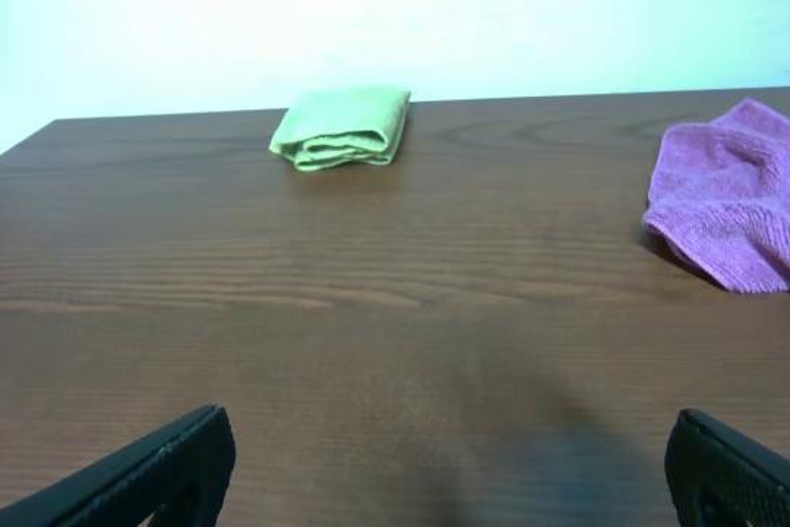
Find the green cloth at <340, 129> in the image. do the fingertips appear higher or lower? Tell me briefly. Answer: The fingertips are lower in the image.
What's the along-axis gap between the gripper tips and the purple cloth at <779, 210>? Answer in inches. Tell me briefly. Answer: Around 9.4 inches to go.
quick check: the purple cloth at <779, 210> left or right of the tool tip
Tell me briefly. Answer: Going by the photo, right.
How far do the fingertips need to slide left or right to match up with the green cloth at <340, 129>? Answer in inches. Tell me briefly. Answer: About 3.9 inches to the left.
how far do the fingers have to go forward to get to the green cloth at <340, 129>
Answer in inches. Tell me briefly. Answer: The green cloth at <340, 129>: 15.4 inches.
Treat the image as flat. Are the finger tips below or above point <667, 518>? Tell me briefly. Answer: In the image, the finger tips are above point <667, 518>.
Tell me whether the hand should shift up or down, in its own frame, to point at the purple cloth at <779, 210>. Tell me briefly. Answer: The gripper should go down.
